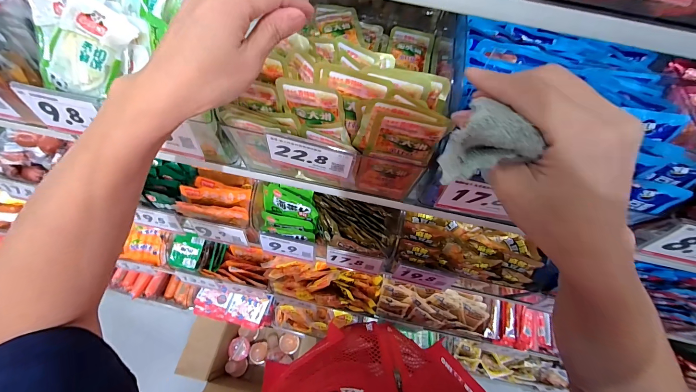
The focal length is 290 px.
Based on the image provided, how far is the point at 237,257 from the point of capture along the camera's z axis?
0.661 m

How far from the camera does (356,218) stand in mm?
518

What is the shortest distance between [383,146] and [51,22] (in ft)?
1.316

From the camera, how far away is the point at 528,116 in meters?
0.169

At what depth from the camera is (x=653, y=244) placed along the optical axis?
1.069 feet

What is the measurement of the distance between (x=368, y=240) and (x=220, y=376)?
1.022 metres

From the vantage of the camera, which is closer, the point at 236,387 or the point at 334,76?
the point at 334,76

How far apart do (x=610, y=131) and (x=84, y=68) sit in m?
0.486

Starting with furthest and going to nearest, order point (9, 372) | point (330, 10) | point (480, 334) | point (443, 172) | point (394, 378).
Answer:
point (480, 334) → point (330, 10) → point (394, 378) → point (9, 372) → point (443, 172)

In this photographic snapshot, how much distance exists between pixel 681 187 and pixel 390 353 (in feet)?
1.250

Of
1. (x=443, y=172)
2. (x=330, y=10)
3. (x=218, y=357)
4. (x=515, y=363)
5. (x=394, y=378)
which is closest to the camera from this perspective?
(x=443, y=172)

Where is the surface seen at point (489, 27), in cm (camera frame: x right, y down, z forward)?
(17.3, -20.5, 35.8)

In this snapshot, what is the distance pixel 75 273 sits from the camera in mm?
225

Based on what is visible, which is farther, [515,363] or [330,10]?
[515,363]

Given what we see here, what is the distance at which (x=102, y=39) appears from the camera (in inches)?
12.76

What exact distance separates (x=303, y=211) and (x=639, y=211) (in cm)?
41.2

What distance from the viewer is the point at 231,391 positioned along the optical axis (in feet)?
3.581

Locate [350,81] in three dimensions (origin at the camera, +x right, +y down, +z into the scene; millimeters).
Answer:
(2, -108, 275)

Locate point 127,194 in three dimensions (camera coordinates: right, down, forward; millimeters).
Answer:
(-172, -1, 229)

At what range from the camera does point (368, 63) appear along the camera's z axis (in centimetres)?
35.5

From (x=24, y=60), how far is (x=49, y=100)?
0.088m

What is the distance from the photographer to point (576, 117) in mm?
154
